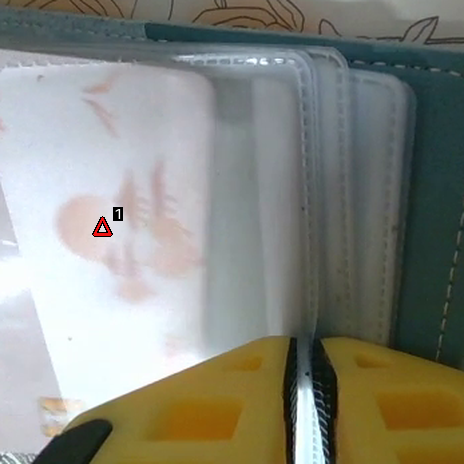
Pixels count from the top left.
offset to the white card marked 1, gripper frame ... 1.4in to the left, 0.9in up, 0.2in forward
